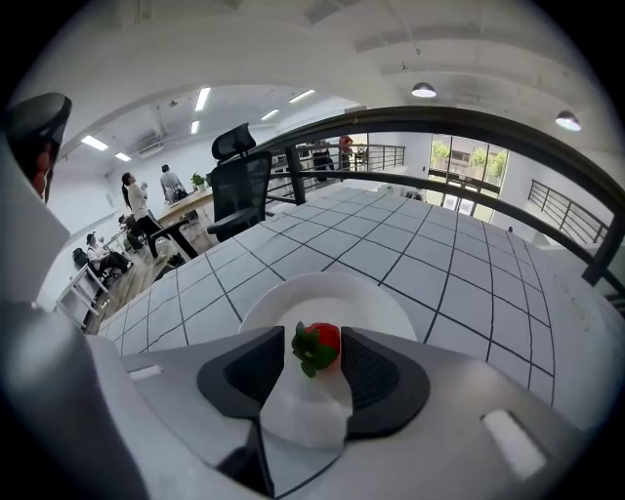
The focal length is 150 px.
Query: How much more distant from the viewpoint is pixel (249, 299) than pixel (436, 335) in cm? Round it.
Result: Around 7 cm
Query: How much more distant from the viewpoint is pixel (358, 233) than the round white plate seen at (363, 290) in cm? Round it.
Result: Around 10 cm
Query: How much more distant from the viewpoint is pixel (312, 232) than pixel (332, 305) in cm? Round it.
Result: Around 12 cm
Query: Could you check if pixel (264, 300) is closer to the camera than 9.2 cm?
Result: No
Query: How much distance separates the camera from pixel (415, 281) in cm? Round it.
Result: Around 15 cm
